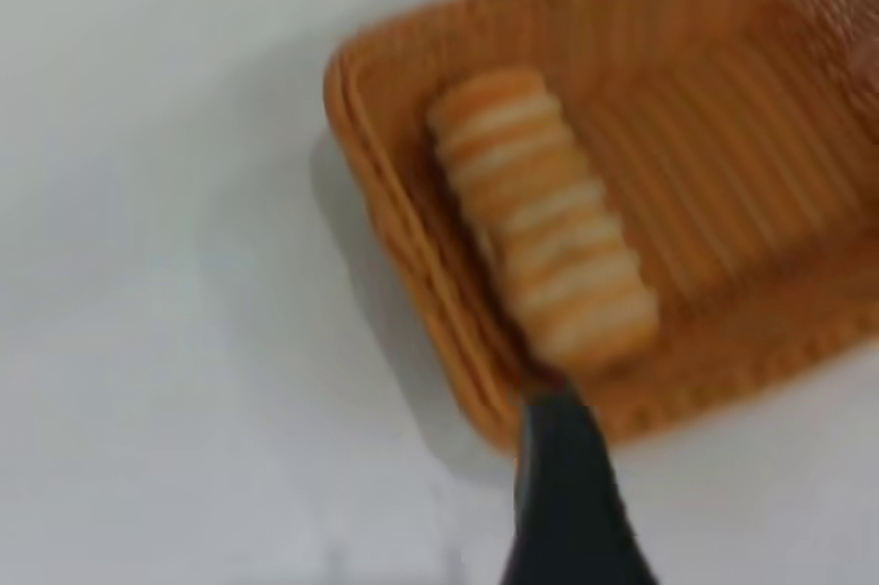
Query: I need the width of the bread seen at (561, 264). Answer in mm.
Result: Around 61 millimeters, I'd say.
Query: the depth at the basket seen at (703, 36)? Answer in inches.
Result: 20.6 inches from the camera.
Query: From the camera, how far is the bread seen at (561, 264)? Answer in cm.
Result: Around 43.0 centimeters.
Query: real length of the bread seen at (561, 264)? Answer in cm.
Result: around 14.0 centimeters
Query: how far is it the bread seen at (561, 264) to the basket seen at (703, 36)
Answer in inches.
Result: 6.9 inches or so.
